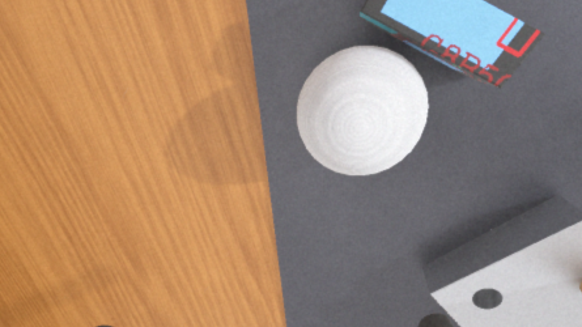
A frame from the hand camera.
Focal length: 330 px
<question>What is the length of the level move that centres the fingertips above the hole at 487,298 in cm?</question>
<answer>13</answer>
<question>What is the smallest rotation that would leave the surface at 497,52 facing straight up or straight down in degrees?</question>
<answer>0</answer>
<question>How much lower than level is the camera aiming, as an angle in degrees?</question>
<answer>68</answer>
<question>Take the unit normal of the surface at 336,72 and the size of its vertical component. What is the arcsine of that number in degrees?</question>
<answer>38</answer>
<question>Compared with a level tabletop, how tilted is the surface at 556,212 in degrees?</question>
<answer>90</answer>
